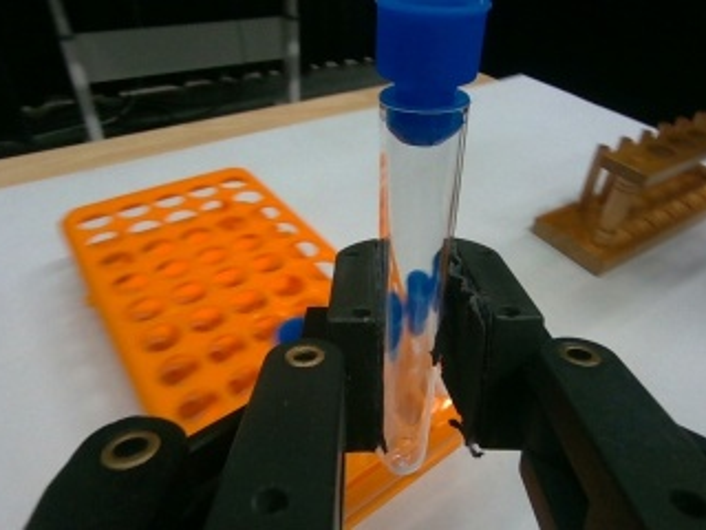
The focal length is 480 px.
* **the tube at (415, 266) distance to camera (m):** 0.08
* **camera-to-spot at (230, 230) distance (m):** 0.29
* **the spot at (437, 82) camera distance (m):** 0.06
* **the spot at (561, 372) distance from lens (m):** 0.07
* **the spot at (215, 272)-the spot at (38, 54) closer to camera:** spot at (215, 272)
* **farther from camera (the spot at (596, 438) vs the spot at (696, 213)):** spot at (696, 213)
